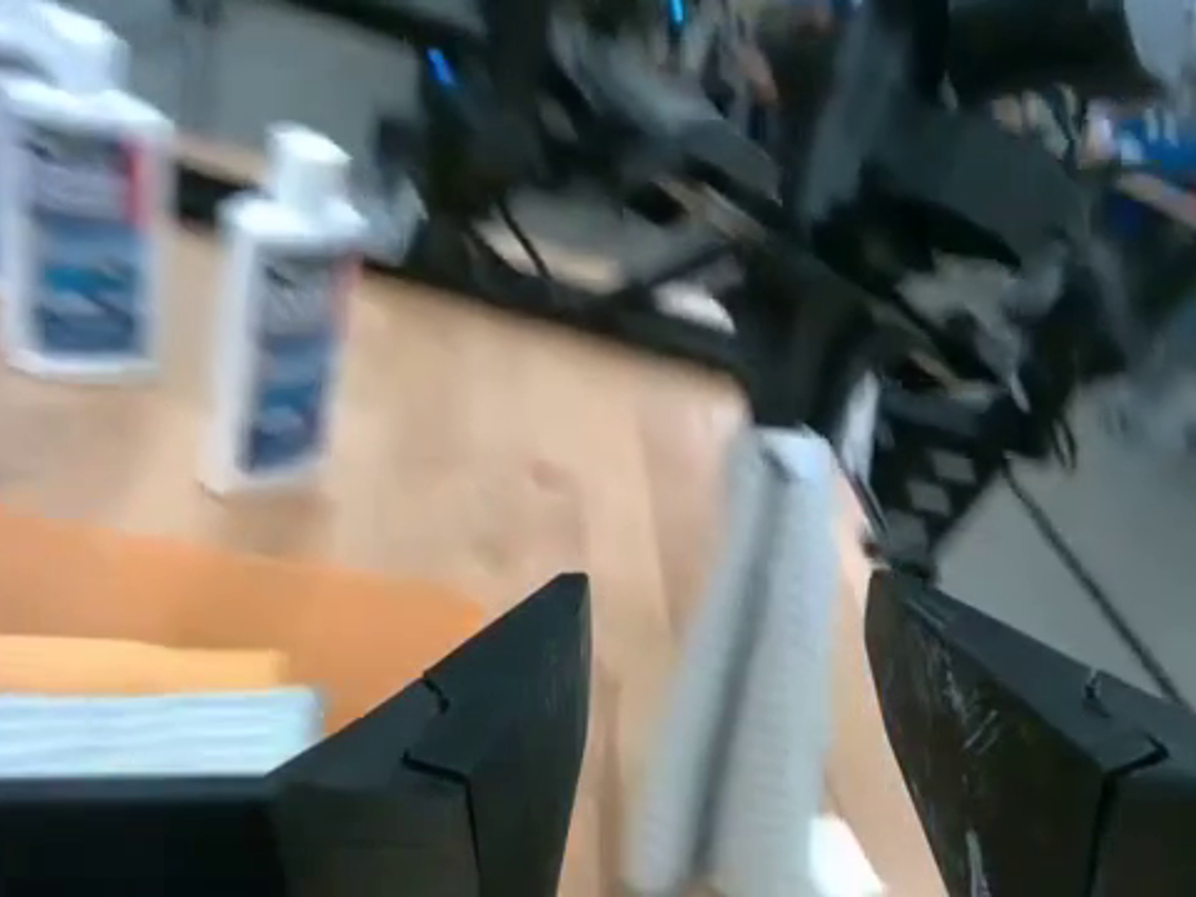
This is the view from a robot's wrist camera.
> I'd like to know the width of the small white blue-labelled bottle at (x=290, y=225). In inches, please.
My estimate is 2.2 inches.
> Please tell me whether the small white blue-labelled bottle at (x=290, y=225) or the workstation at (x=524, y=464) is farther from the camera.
The workstation is deeper.
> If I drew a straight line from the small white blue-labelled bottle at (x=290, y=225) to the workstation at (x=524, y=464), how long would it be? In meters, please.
Roughly 0.219 meters in a straight line.
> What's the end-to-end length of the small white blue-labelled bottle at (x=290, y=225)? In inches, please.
Best guess, 6.9 inches.
